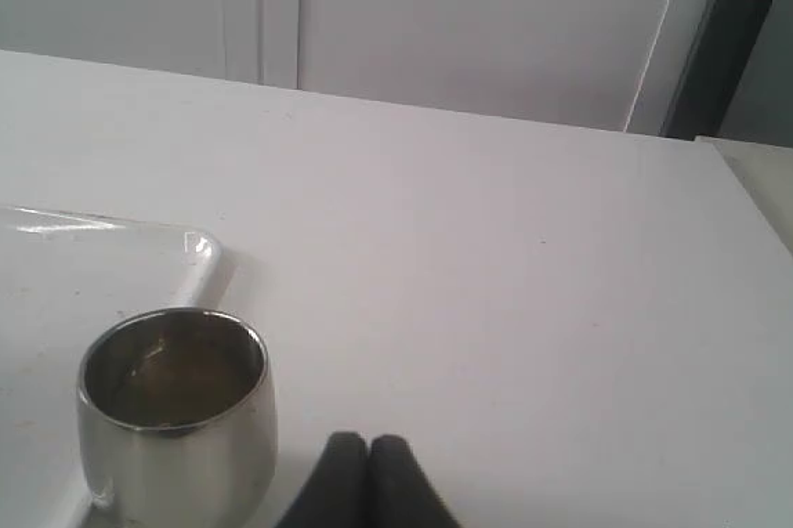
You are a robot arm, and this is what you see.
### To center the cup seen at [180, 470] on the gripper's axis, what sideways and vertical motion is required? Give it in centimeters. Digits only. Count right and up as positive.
(-6.7, -7.6)

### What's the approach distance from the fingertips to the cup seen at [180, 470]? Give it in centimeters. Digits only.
11.4

